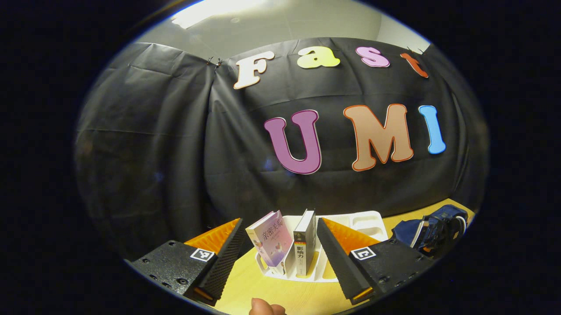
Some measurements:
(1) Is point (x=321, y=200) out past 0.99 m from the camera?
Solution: no
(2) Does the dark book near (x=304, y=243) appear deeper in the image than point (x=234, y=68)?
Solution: no
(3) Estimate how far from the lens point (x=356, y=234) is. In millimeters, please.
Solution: 94 mm
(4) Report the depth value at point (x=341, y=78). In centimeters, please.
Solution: 52.9 cm
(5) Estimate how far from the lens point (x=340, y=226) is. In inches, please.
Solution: 4.5 in
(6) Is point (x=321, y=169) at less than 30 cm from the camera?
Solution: no
